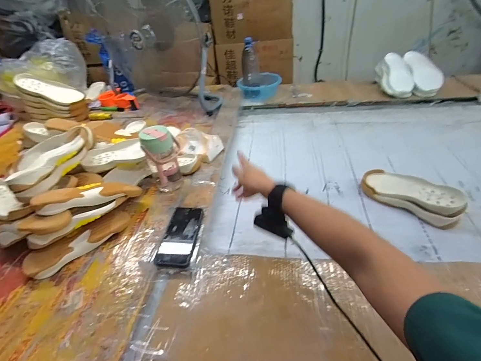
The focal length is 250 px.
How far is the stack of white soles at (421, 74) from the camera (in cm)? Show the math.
Edge pixels: (420, 52), (420, 97)
Actual span: about 21.0 cm
Span in pixels = 97 - 52 = 45 px
Depth = focal length * actual span / span in pixels = 250 * 21.0 / 45 = 116.7 cm
